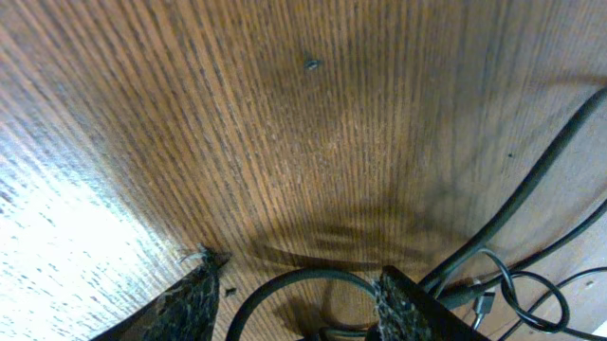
What's the 3D distance pixel (102, 121) to pixel (276, 276)? Use mm. No need to be exact. 74 millimeters
What's the 3D distance pixel (156, 311) to pixel (456, 106)? Use mm. No need to be exact. 97 millimeters
What's the 3D distance pixel (369, 84) to pixel (298, 80)? Use mm. No need to be exact. 20 millimeters
farther from camera: pixel (456, 106) or pixel (102, 121)? Pixel (456, 106)
For pixel (276, 276) and pixel (552, 227), which is farther from the camera? Pixel (552, 227)
Looking at this photo, what's the depth of pixel (369, 84)? Use mm. No need to be exact. 79 millimeters
